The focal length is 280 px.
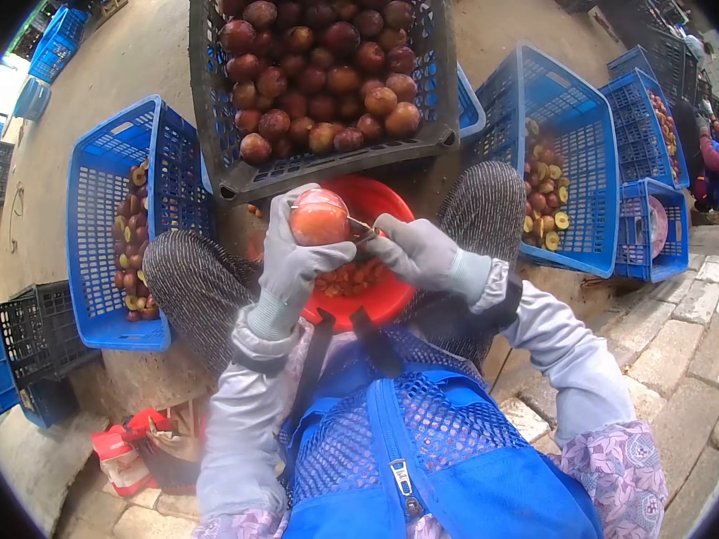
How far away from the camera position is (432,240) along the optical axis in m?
0.268

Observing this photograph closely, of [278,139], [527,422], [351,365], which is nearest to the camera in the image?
[351,365]

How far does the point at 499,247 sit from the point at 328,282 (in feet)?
1.371

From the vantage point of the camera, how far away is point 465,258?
0.953ft

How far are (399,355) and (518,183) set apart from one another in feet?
0.907

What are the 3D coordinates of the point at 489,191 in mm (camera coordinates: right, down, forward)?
(163, -98, 309)

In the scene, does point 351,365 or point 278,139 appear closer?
point 351,365

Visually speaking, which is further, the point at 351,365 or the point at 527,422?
the point at 527,422

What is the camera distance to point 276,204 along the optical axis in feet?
0.842

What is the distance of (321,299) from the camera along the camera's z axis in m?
0.633

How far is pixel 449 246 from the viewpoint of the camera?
0.280 meters

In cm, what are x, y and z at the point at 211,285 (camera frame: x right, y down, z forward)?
(-18.5, 2.0, 30.9)

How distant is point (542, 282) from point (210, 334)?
3.117 feet

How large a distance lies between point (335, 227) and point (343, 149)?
0.238 metres

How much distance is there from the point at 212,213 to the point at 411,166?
0.580 m

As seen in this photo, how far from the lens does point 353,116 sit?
0.464m

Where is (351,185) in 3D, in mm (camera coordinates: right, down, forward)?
(-17, -161, 511)

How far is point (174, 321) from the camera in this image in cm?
29.0

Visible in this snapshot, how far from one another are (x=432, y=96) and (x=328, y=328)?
0.414 meters

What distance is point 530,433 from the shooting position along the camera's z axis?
47.9 centimetres

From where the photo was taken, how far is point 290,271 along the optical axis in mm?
232

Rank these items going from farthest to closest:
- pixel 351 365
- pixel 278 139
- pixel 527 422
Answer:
pixel 527 422
pixel 278 139
pixel 351 365
